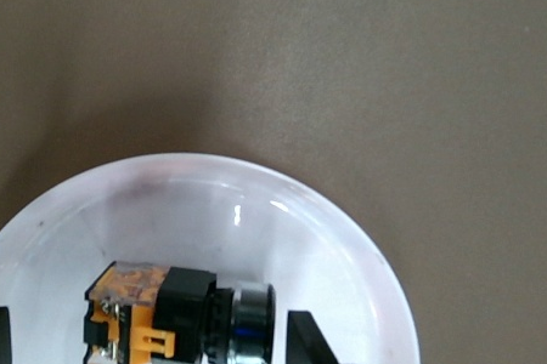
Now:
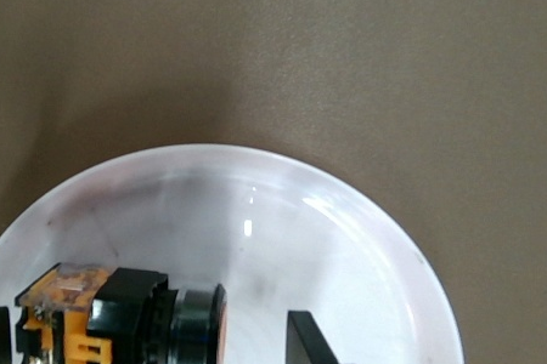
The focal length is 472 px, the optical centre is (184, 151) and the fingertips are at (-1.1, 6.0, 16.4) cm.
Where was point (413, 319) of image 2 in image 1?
[377, 316]
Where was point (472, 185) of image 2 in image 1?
[431, 192]
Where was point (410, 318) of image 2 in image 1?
[373, 315]
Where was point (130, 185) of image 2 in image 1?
[120, 188]
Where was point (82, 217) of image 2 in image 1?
[73, 218]
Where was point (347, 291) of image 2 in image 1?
[317, 289]
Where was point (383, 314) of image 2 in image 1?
[349, 310]
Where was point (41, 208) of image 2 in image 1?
[38, 207]
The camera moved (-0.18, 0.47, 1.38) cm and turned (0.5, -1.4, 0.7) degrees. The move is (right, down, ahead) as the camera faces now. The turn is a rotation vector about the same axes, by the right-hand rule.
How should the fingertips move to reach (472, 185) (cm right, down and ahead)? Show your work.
In image 1: (431, 192)
Lens distortion: small
Corrected for the turn = (431, 192) rotated by (-0.5, 1.4, -0.7) degrees = (447, 194)
Parallax in x = 447 − 472 = -25 px
Pixels from centre = 447 − 184 = 263 px
Depth = (focal length × move right − pixels from centre × move ahead) / parallax = (472 × (-0.18) − 263 × 1.38) / (-25) = (-84.96 − 362.94) / (-25) = -447.9 / (-25) = 17.9 cm
Right of the camera ≈ 11.1 cm
Down from the camera ≈ 1.3 cm
From the fingertips = (right, down, depth) − fingertips = (11.1, 1.3, 17.9) − (-1.1, 6.0, 16.4) = (12.2, -4.7, 1.5) cm
Between the fingers? no
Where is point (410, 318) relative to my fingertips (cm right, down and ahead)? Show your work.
In image 1: (373, 315)
Lens distortion: small
Corrected for the turn = (373, 315) rotated by (-0.5, 1.4, -0.7) degrees = (389, 319)
Parallax in x = 389 − 410 = -21 px
Pixels from centre = 389 − 184 = 205 px
Depth = (focal length × move right − pixels from centre × move ahead) / parallax = (472 × (-0.18) − 205 × 1.38) / (-21) = (-84.96 − 282.9) / (-21) = -367.86 / (-21) = 17.5 cm
Right of the camera ≈ 8.5 cm
Down from the camera ≈ 6.3 cm
From the fingertips = (right, down, depth) − fingertips = (8.5, 6.3, 17.5) − (-1.1, 6.0, 16.4) = (9.6, 0.3, 1.1) cm
Between the fingers? no
